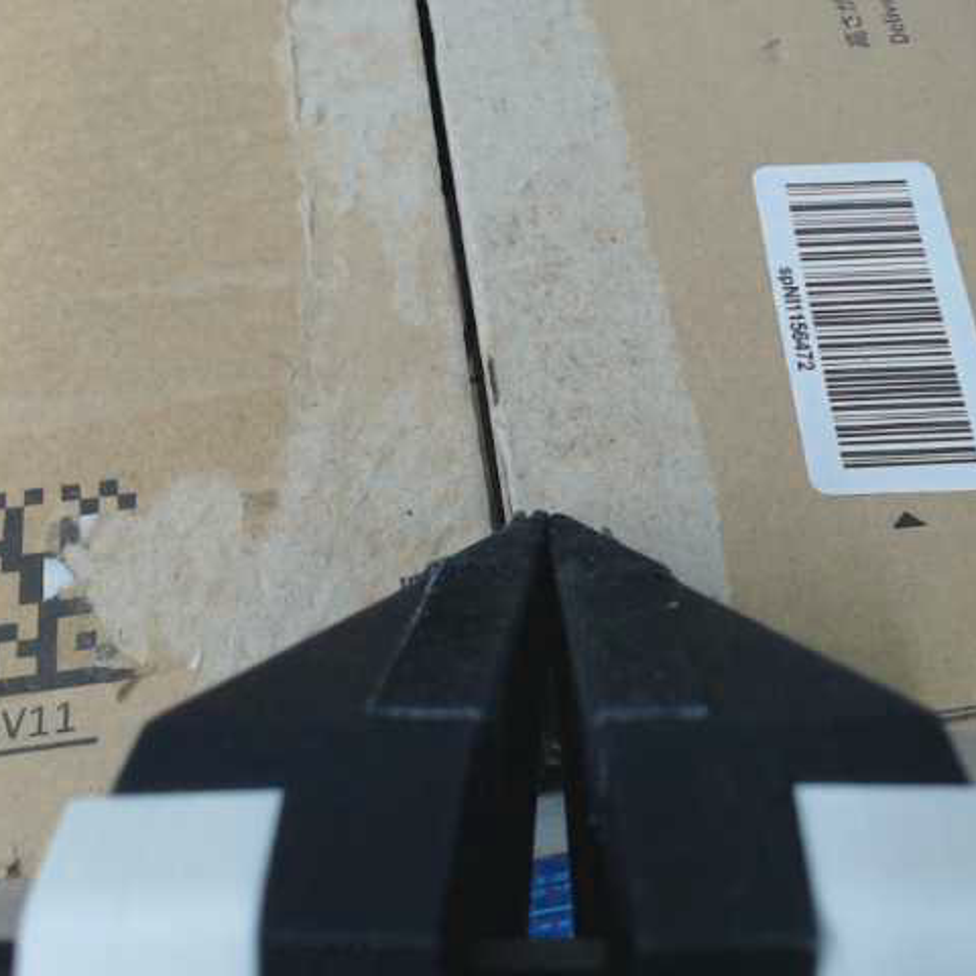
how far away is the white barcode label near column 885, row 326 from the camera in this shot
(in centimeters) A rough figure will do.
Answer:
I'd say 18cm.
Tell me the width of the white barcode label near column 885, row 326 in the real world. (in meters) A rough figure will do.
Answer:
0.03m wide.
